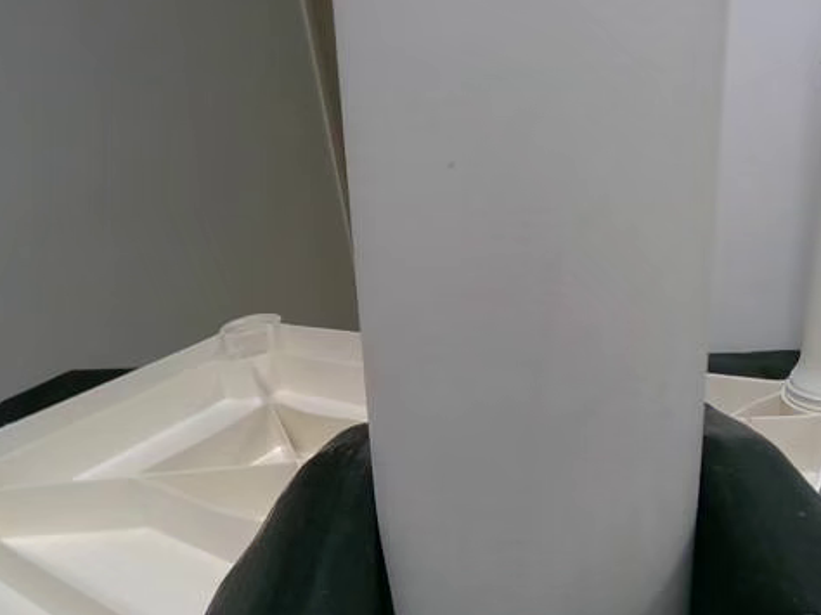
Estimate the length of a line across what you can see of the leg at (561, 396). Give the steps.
Actual size: about 3.1 cm
Edges: (369, 396), (704, 396)
Apparent size = 704 - 369 = 335 px
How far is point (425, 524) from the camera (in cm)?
6.3
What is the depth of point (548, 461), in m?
0.059
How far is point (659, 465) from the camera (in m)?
0.062
